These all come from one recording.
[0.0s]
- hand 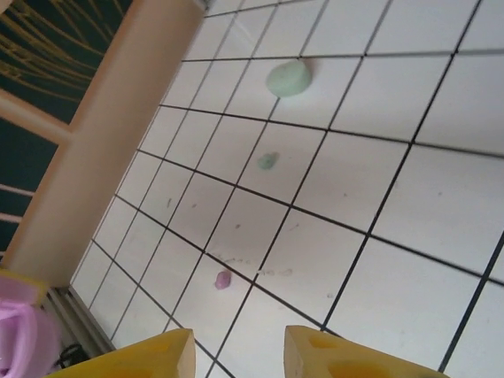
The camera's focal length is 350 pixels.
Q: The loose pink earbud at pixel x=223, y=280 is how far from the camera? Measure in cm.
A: Maybe 42.4 centimetres.
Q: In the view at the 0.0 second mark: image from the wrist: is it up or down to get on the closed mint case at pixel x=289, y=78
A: Go up to aim at the closed mint case at pixel x=289, y=78.
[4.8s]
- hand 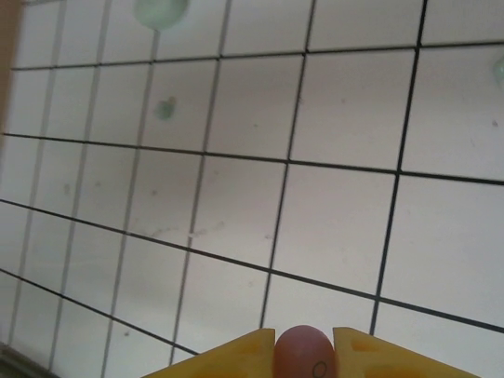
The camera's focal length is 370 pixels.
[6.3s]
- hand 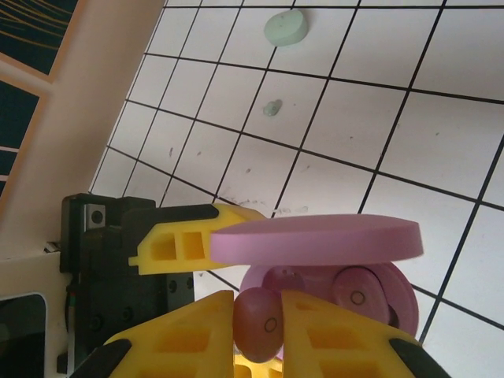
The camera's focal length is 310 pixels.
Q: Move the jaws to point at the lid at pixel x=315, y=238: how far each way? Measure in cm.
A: 1.2 centimetres to the right and 3.1 centimetres up should do it.
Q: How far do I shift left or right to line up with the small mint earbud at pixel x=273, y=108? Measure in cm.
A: It's 2.5 centimetres to the right.
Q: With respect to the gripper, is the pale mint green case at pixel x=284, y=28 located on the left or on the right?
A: Right, no doubt.
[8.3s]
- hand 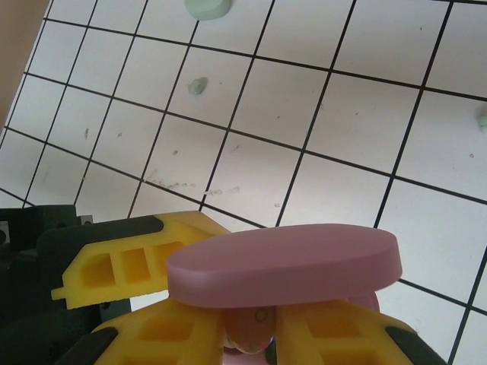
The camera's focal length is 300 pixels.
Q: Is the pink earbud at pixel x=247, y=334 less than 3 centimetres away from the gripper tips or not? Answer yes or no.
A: Yes
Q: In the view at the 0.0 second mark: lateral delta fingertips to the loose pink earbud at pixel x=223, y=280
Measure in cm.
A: 1.3 centimetres to the left.
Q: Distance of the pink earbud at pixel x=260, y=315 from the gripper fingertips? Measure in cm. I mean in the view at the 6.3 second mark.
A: The pink earbud at pixel x=260, y=315 is 1.0 centimetres away.
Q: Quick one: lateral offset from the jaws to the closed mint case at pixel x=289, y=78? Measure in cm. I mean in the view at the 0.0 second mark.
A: Maybe 7.0 centimetres to the right.
